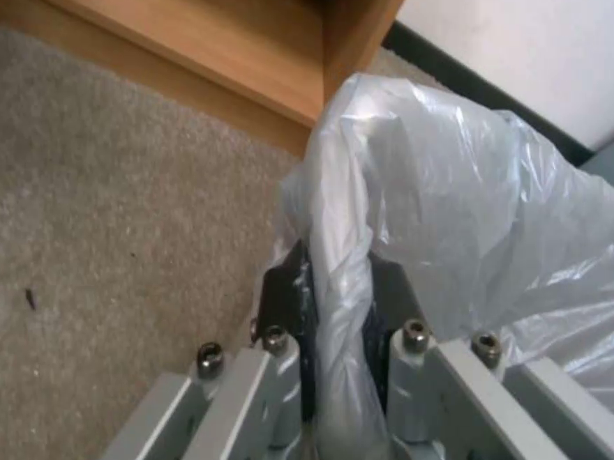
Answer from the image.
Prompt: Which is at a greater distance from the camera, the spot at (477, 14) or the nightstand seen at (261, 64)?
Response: It would be the spot at (477, 14).

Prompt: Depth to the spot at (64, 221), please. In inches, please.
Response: Its depth is about 12.8 in.

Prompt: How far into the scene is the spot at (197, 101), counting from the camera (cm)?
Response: Depth: 43.5 cm.

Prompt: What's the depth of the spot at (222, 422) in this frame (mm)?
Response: The depth is 71 mm.

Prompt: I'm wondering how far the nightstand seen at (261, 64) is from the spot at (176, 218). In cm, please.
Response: Roughly 18.4 cm.

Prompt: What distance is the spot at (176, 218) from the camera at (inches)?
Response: It's about 15.0 in away.

